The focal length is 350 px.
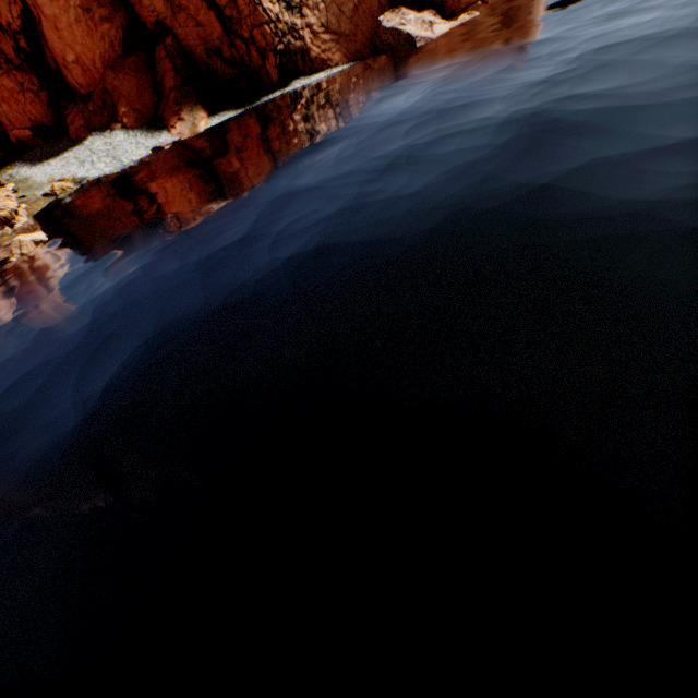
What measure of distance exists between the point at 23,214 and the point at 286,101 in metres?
24.2

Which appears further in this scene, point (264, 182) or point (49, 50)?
point (49, 50)

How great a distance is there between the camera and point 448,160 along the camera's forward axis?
14.4 m

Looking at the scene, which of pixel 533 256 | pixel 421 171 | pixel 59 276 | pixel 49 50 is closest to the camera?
pixel 533 256

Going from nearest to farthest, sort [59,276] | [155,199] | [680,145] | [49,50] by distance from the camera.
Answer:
[680,145] → [59,276] → [155,199] → [49,50]

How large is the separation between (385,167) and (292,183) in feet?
15.7

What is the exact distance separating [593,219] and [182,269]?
14.3 m

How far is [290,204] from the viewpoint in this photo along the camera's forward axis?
622 inches

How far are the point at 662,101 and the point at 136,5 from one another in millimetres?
45134

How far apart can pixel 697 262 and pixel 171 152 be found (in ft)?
120

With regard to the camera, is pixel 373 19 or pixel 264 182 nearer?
pixel 264 182

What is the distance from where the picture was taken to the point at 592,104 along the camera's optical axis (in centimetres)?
1423

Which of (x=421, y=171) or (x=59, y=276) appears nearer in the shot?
(x=421, y=171)

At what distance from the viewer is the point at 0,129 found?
145 feet

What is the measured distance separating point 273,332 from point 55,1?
1947 inches

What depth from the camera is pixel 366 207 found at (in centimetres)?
1350

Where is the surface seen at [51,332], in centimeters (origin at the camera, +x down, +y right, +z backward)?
(-66, -1166, -1369)

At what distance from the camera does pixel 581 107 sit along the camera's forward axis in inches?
563

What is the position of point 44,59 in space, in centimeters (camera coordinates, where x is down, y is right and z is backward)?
(-3363, -3540, -4053)

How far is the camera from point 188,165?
2600 cm

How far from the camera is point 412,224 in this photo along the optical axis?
11766 mm

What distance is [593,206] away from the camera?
983 centimetres

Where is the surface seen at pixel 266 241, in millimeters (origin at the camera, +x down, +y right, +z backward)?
(-4293, -3290, -13945)
